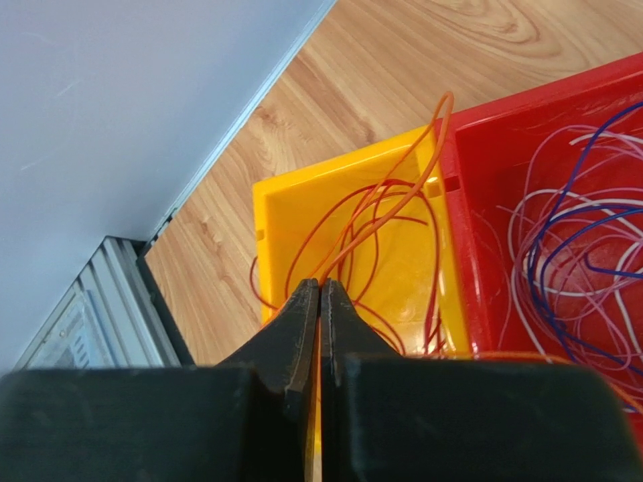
Operator: Please compare the spot at (629, 159) and the spot at (406, 120) and say which is nearer to the camera.
a: the spot at (629, 159) b: the spot at (406, 120)
Robot: a
Operator: Which is farther away in this picture, the spot at (140, 209) or the spot at (622, 25)?
a: the spot at (622, 25) b: the spot at (140, 209)
Robot: b
Operator: Which one is deeper in the image, the spot at (599, 299) or the spot at (117, 86)?
a: the spot at (599, 299) b: the spot at (117, 86)
Robot: b
